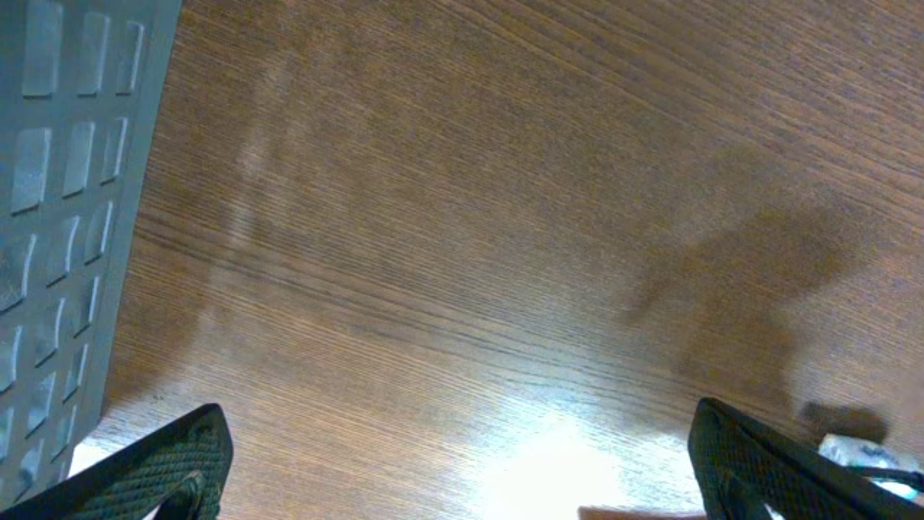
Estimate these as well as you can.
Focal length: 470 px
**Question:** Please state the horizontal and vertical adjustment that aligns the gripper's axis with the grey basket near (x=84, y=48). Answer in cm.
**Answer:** left: 12.0 cm, up: 6.8 cm

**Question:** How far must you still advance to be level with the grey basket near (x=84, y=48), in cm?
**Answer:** ~9.1 cm

